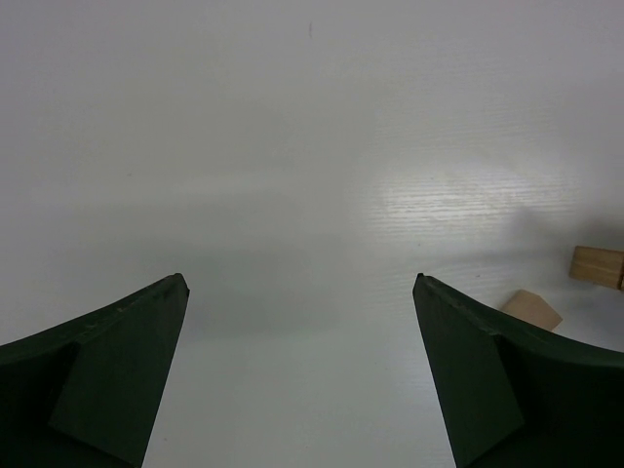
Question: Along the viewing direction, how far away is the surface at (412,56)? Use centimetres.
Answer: 33.9 cm

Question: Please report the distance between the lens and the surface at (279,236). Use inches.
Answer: 13.9 in

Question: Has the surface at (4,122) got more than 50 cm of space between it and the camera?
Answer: no

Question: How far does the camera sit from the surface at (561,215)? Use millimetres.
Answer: 341 mm

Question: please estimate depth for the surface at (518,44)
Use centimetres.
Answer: 33.4 cm

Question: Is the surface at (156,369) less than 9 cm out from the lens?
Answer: no

